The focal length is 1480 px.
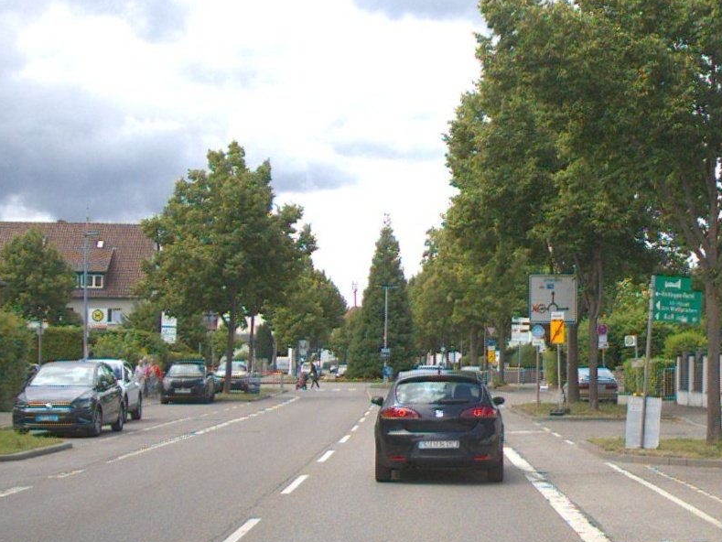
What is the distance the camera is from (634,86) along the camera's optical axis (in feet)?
78.8

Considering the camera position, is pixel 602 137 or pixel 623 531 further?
pixel 602 137

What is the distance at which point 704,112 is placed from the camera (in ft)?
85.0

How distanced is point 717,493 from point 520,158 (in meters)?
25.8

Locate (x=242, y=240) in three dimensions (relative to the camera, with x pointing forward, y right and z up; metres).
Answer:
(67.89, -5.30, 1.31)

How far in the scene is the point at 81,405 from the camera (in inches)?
1264

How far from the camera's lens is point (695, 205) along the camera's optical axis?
27.3m

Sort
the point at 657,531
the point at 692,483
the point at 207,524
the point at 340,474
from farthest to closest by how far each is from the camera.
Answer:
the point at 340,474
the point at 692,483
the point at 207,524
the point at 657,531

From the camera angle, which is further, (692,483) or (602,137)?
(602,137)

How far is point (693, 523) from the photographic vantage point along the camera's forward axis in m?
14.3

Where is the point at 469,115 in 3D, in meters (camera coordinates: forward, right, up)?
(48.93, 3.60, 4.86)

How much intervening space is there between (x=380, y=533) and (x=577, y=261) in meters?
30.7

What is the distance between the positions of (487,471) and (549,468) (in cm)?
329

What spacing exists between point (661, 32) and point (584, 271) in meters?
19.0

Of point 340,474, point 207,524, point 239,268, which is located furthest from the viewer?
point 239,268

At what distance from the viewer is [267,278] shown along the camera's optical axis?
230 feet

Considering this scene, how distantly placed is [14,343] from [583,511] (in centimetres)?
3249

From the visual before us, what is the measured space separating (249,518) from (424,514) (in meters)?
1.81

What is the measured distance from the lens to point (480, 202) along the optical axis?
43.3m

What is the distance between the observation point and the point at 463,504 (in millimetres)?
16425

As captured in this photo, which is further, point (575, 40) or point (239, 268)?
point (239, 268)

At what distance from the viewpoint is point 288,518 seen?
14982mm

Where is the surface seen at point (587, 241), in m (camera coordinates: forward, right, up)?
(43.12, 6.65, 0.84)
